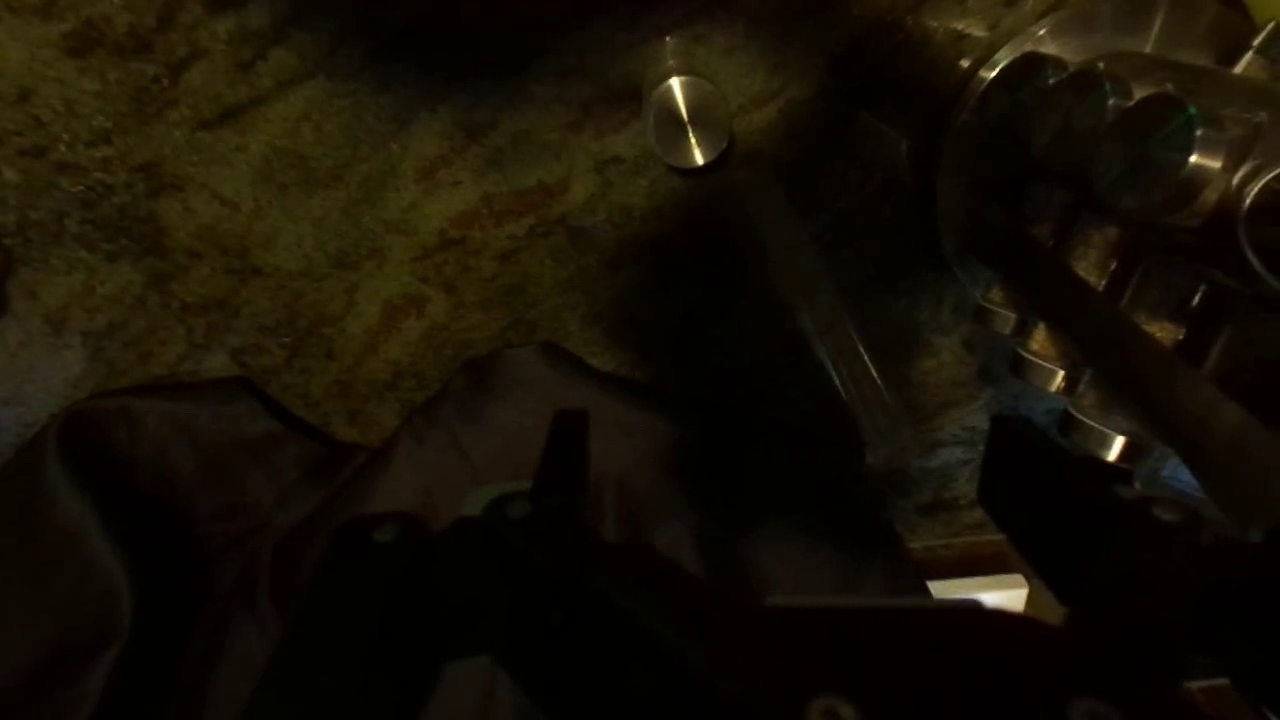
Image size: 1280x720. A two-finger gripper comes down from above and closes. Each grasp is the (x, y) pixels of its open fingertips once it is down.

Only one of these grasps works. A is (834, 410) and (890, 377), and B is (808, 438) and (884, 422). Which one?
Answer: A

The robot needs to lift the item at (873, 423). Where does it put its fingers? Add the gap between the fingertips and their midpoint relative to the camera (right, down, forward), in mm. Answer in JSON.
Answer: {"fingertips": [[829, 410], [901, 379]], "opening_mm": 56, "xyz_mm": [161, 24, 537]}

